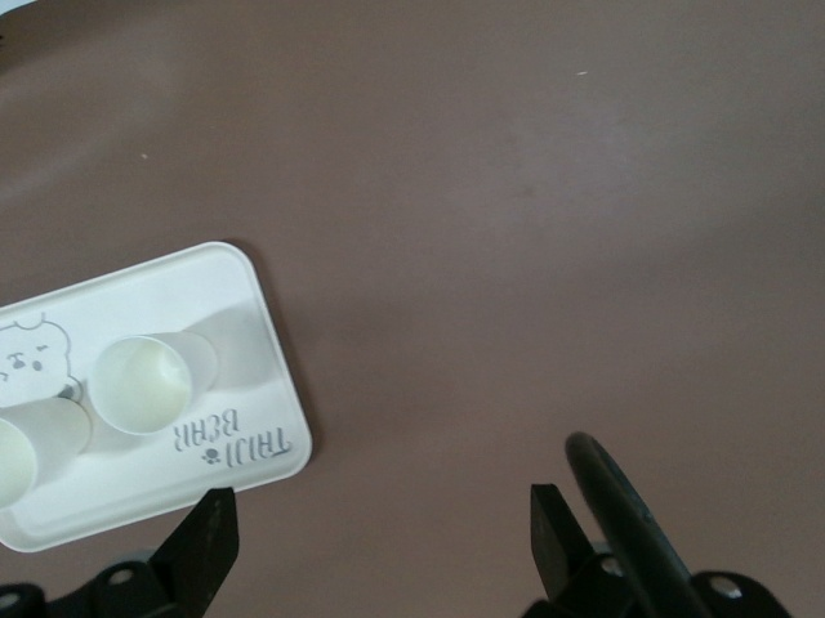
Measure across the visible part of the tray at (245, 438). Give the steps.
Actual size ≈ 22.2 cm
Edges: (93, 280), (162, 511)
Size in the image = √((162 - 93)² + (511 - 280)²) = 241 px
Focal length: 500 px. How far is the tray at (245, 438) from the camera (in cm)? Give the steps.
Depth = focal length × actual size / size in the image = 500 × 22.2 / 241 = 46.1 cm
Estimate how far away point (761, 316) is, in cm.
44.6
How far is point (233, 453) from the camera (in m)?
0.457
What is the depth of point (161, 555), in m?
0.114
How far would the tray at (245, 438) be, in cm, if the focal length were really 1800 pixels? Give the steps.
Depth = focal length × actual size / size in the image = 1800 × 22.2 / 241 = 165.8 cm
